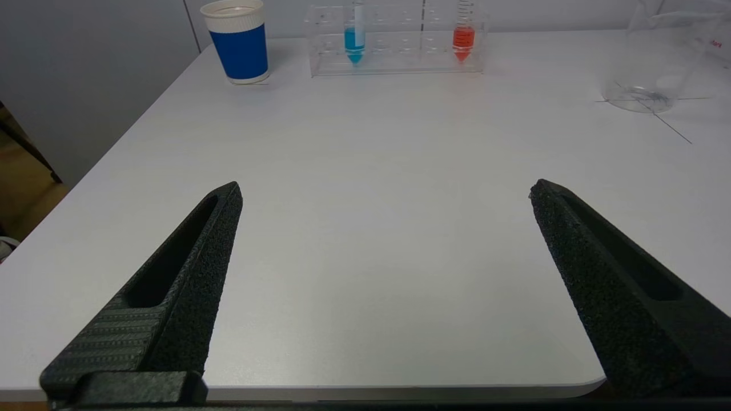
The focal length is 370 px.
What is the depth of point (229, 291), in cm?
25.3
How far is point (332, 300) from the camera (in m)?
0.245
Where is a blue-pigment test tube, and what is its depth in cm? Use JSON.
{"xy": [356, 23], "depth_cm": 49.3}
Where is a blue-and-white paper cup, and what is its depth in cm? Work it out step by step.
Location: (240, 40)
Edges: (214, 43), (265, 39)
Span in pixels = sqrt((265 - 214)**2 + (43 - 39)**2) = 51 px
Real span ~ 6.4 cm
Distance = focal length * real span / span in pixels = 370 * 6.4 / 51 = 46.4 cm
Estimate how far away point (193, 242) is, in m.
0.092
